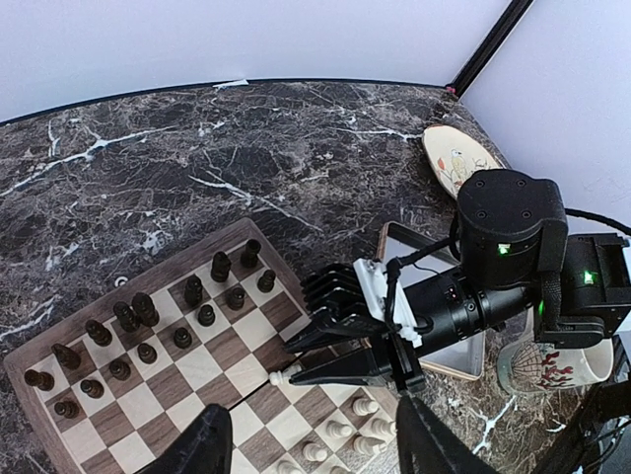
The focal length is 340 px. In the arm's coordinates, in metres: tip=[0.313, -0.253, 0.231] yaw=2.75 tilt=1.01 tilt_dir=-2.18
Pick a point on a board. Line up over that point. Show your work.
Board: pixel (121, 430)
Spot straight below the gripper: (235, 421)
Gap right in the picture ≈ -0.098 m
Gap up in the picture ≈ -0.019 m
Picture right, in the arm's axes = (cos(yaw), sin(yaw)) = (cos(2.75), sin(2.75)) = (-0.924, 0.382)
Picture up, in the arm's axes = (-sin(yaw), cos(yaw)) = (-0.382, -0.924)
Move = gap right · picture right + gap up · picture up = -0.098 · (-0.924, 0.382) + (-0.019) · (-0.382, -0.924) = (0.098, -0.020) m
Goal = tip + move = (0.313, -0.253) + (0.098, -0.020) = (0.411, -0.273) m
Distance to move = √(0.098² + (-0.020)²) = 0.100 m
Lined up before moving (within 0.02 m)? 0.100 ≥ 0.02, so no
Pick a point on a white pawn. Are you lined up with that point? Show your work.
White pawn: pixel (365, 407)
Spot straight below the gripper: (235, 421)
Gap right in the picture ≈ 0.109 m
Gap up in the picture ≈ 0.012 m
Picture right, in the arm's axes = (cos(yaw), sin(yaw)) = (cos(2.75), sin(2.75)) = (-0.924, 0.382)
Picture up, in the arm's axes = (-sin(yaw), cos(yaw)) = (-0.382, -0.924)
Move = gap right · picture right + gap up · picture up = 0.109 · (-0.924, 0.382) + 0.012 · (-0.382, -0.924) = (-0.105, 0.031) m
Goal = tip + move = (0.313, -0.253) + (-0.105, 0.031) = (0.208, -0.222) m
Distance to move = √((-0.105)² + 0.031²) = 0.109 m
Lined up (within 0.02 m)? 0.109 ≥ 0.02, so no
